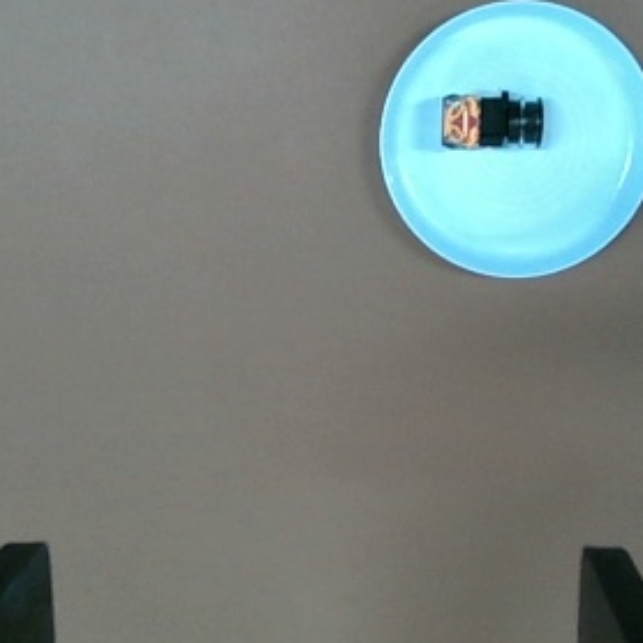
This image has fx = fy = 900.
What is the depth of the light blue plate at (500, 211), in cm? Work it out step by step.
Actual size ≈ 18.6 cm
Opposite edges: (420, 237), (618, 39)
Size in pixels = √((618 - 420)² + (237 - 39)²) = 280 px
Depth = focal length · actual size / size in pixels = 900 · 18.6 / 280 = 59.8 cm
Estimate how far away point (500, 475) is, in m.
0.665
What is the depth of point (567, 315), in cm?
64.2
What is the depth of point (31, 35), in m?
0.621
